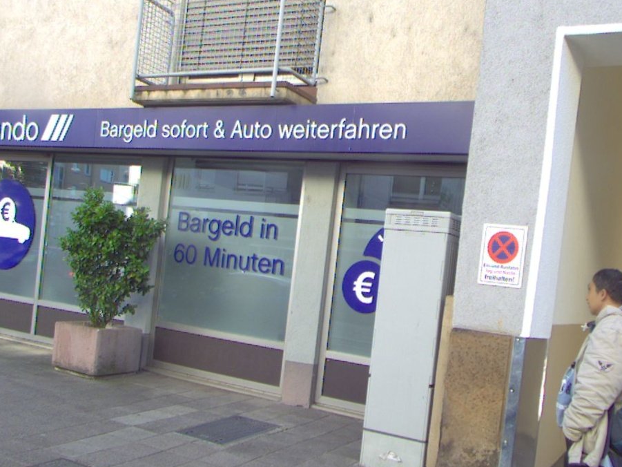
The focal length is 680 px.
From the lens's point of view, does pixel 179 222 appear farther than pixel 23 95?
No

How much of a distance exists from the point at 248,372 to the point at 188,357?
0.82 meters

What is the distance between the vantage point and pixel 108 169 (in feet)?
34.4

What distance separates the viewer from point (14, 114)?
28.3ft

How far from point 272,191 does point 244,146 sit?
3581 millimetres

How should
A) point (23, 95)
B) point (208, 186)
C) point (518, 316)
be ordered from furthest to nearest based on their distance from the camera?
point (23, 95) > point (208, 186) > point (518, 316)

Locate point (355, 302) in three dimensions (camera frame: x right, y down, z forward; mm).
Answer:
(445, 660, 6755)

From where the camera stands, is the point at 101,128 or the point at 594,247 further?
the point at 101,128

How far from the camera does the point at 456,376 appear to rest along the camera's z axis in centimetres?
462

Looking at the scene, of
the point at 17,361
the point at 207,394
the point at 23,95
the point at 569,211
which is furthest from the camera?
the point at 23,95

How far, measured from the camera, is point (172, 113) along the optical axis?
7.39 meters

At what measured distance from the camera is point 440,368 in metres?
4.74

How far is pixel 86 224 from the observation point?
7.12 m

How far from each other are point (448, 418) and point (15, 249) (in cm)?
686

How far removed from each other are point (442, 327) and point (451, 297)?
0.23 m

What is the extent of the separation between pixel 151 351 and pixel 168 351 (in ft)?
0.86

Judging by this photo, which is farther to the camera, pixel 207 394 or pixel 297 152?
pixel 207 394

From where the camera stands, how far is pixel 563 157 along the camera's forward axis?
4.66 meters

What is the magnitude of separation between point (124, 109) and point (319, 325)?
3640 millimetres

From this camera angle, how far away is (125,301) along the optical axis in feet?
25.6

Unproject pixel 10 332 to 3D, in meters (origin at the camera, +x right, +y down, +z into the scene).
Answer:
(-4.03, 1.28, 9.12)

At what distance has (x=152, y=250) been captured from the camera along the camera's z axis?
7.40m

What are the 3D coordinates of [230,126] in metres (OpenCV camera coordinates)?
(-0.81, -1.03, 7.02)
